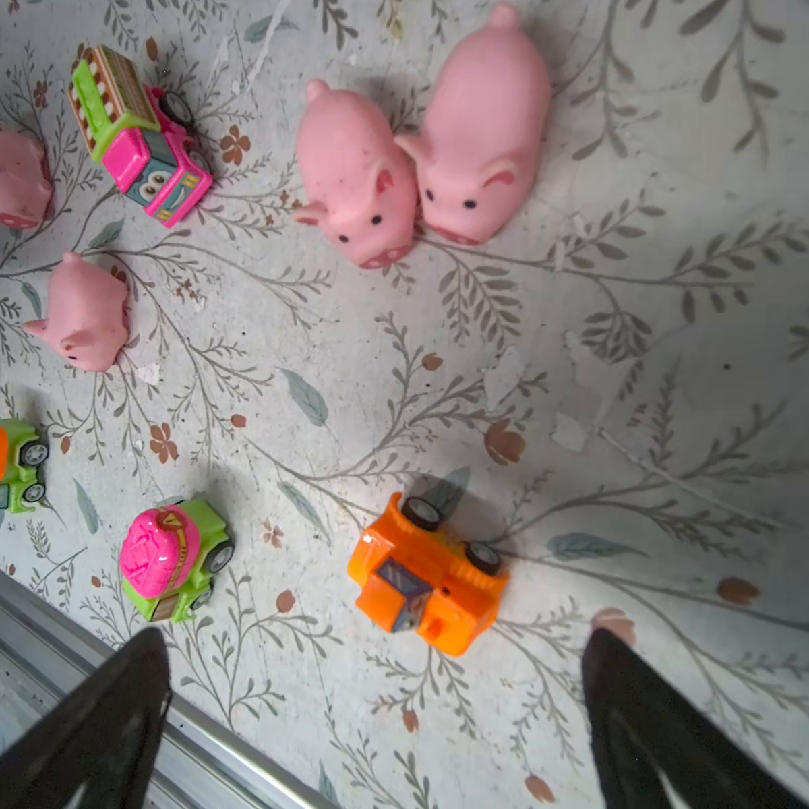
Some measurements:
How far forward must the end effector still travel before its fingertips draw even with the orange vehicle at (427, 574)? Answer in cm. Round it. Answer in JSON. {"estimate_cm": 3}
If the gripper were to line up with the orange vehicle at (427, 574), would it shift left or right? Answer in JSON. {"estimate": "right"}
